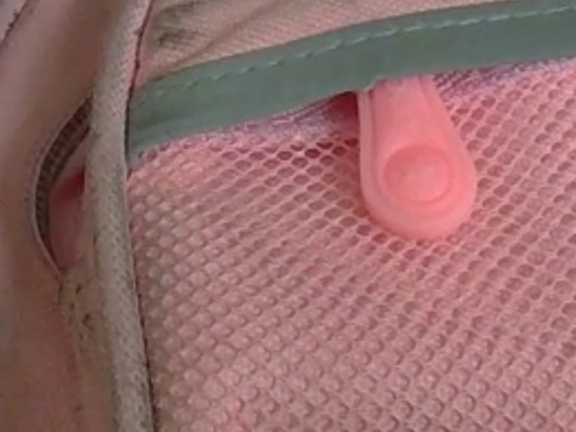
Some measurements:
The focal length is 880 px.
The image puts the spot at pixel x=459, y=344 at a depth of 10.2 cm.
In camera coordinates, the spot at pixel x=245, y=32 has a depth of 11.5 cm.
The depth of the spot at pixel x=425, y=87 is 11.3 cm.
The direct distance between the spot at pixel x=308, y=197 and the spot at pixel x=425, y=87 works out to 2.1 cm.
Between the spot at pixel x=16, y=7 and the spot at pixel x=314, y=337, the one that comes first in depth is the spot at pixel x=314, y=337.
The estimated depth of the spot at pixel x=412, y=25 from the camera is 11.5 cm.
